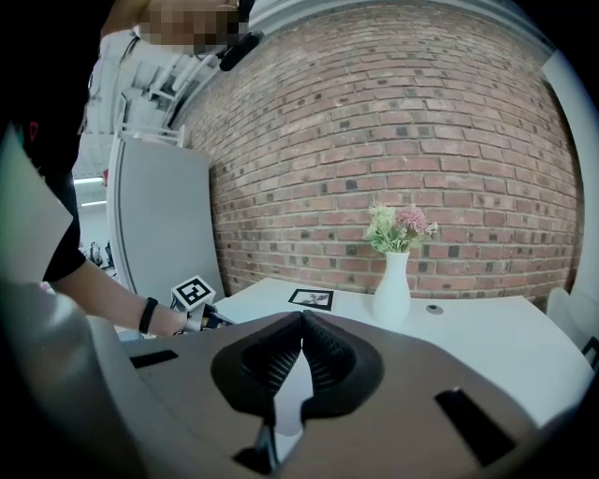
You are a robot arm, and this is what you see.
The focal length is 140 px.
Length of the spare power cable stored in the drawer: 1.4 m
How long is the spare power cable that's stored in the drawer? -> The spare power cable is 1.4 m long.
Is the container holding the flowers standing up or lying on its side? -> It is standing upright on the table.
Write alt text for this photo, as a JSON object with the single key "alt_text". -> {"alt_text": "Wrist-level view of a black gripper in front of a white table with flowers by a brick wall, with a person's arm at the left."}
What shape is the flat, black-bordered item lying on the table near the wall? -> It is rectangular.
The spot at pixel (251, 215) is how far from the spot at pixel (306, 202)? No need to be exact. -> 33 cm
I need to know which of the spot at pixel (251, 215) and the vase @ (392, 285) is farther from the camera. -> the spot at pixel (251, 215)
